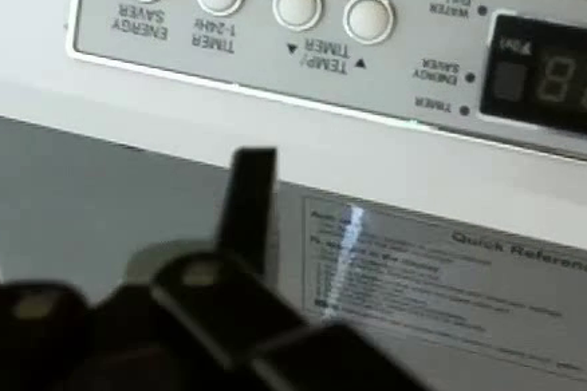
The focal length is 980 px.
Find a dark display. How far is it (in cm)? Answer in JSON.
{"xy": [562, 67], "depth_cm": 28.5}
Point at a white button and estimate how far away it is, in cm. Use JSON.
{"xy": [370, 10], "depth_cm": 29.7}
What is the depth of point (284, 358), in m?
0.095
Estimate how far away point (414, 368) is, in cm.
36.7
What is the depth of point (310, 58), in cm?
30.3
